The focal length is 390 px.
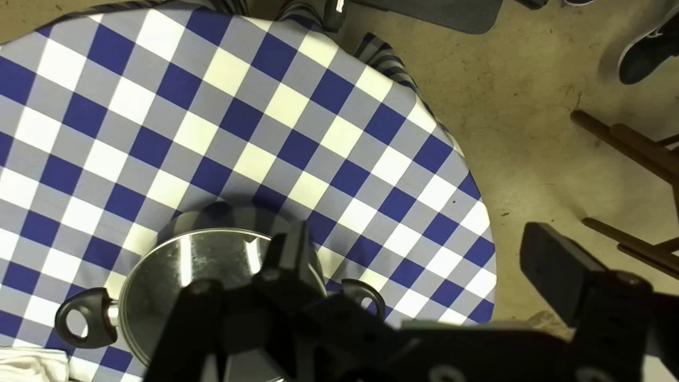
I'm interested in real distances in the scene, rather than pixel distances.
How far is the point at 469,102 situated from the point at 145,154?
41.67 inches

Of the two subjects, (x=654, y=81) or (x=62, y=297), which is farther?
(x=654, y=81)

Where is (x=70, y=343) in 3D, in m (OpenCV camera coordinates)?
(-0.320, 0.179, 0.461)

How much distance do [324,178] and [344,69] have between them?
142 mm

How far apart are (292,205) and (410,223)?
0.564 ft

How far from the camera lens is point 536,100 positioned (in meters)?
1.29

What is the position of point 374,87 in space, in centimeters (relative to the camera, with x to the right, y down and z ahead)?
(4.2, -13.0, 48.3)

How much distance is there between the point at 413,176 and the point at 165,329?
466 mm

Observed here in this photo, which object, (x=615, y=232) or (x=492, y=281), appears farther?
(x=615, y=232)

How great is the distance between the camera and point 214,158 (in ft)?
1.62

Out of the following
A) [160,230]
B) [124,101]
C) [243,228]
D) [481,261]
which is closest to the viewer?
[243,228]

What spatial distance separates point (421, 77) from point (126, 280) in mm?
1040

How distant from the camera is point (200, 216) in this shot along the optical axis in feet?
1.51

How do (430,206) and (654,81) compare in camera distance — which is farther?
(654,81)

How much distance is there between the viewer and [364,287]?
18.78 inches

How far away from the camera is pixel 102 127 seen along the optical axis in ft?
1.54

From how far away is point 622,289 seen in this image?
0.11 m

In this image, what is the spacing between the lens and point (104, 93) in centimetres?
45.5

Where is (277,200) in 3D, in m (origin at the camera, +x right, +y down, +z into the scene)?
(-0.085, 0.010, 0.524)

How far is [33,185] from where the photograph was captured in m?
0.49

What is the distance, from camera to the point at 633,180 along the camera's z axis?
1.44 m

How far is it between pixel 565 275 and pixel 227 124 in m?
0.42

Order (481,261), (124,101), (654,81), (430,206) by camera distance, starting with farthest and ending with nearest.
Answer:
(654,81), (481,261), (430,206), (124,101)
